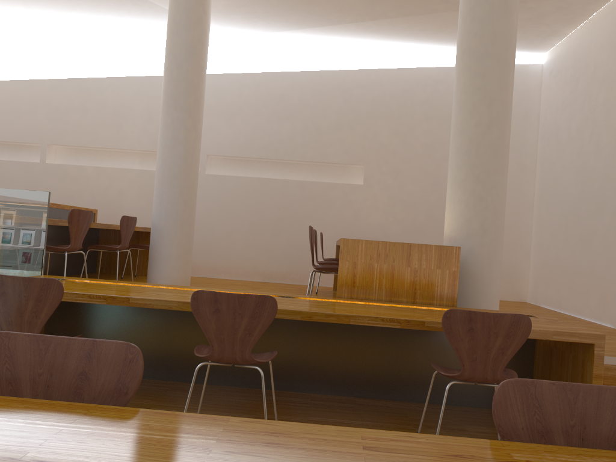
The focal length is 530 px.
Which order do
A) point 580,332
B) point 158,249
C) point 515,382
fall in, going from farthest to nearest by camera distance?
point 158,249
point 580,332
point 515,382

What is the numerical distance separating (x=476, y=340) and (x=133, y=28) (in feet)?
21.4

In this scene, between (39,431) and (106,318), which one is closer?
(39,431)

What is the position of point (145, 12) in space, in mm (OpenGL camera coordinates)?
(-2022, 2727, -6653)

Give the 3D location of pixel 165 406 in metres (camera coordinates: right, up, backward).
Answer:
(-0.77, -0.95, -2.88)

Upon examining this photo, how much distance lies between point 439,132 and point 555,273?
228 cm

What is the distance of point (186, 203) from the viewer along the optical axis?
17.4ft

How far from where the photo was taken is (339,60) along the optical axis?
7.23m

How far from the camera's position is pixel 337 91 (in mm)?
7097

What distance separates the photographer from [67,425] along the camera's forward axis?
2.94 feet

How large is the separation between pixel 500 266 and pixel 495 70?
1.41 m

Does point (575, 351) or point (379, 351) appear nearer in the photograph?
point (575, 351)

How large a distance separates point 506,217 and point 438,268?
402 centimetres

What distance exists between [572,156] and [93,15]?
608 centimetres

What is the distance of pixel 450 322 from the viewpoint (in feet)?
7.71

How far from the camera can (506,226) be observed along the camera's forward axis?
6.95 meters

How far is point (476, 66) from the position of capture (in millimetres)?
3842

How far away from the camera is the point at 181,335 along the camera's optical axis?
3.38m

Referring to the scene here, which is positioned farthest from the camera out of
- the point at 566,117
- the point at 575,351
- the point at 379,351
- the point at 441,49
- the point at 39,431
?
the point at 441,49

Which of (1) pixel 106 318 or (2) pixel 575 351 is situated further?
(1) pixel 106 318

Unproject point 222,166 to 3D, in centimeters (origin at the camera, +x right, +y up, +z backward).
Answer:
(-118, 88, -737)

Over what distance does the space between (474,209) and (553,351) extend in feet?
3.79

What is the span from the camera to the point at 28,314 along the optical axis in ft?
7.89
